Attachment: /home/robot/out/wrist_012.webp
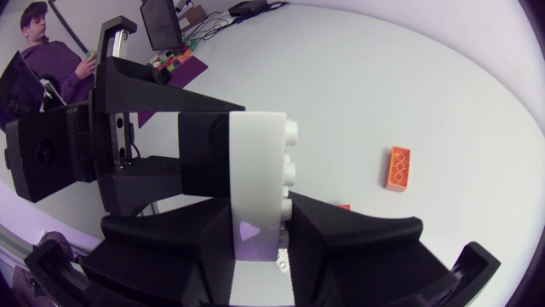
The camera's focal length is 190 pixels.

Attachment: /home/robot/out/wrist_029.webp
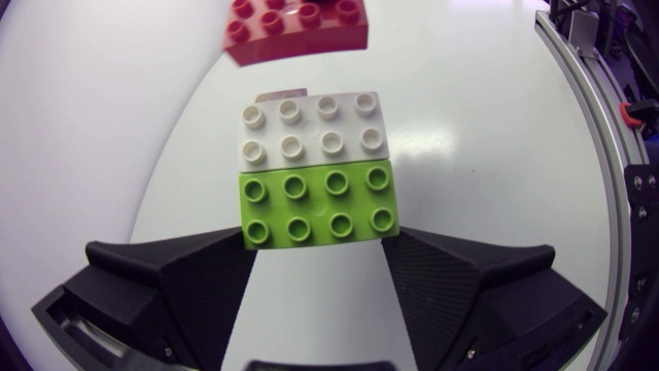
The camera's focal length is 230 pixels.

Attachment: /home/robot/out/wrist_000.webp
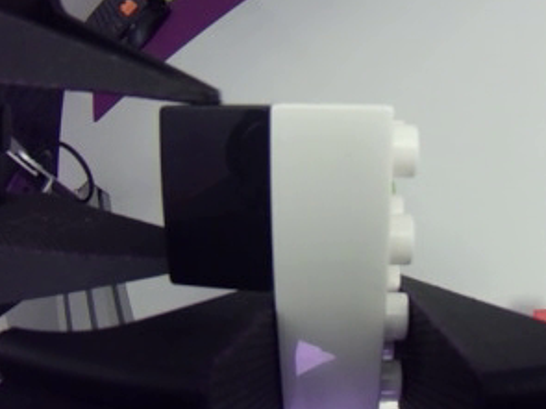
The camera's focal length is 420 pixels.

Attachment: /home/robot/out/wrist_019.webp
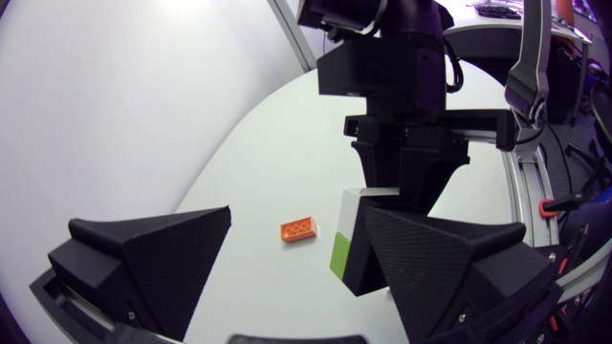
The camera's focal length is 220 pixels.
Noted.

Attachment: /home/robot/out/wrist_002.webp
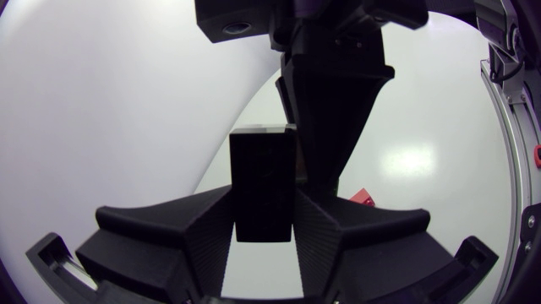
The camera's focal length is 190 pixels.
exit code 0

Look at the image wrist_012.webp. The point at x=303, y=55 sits 0.482 metres from the camera.
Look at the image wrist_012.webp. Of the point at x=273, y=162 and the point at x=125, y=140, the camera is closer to the point at x=273, y=162.
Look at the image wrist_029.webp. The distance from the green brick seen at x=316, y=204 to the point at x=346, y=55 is 0.331 metres.
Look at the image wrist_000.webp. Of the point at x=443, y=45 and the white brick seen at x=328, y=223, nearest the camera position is the white brick seen at x=328, y=223.
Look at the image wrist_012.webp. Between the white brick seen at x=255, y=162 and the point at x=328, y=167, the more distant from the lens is the point at x=328, y=167.
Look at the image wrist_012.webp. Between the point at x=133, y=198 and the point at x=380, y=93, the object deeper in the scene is the point at x=380, y=93.
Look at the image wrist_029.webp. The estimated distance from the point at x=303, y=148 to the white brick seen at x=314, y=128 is 0.012 metres.
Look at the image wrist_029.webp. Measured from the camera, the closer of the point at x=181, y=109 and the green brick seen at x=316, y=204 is the green brick seen at x=316, y=204.
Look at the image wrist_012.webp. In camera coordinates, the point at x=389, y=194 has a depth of 0.234 metres.
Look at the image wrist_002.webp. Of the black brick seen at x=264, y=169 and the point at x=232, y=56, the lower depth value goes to the black brick seen at x=264, y=169.
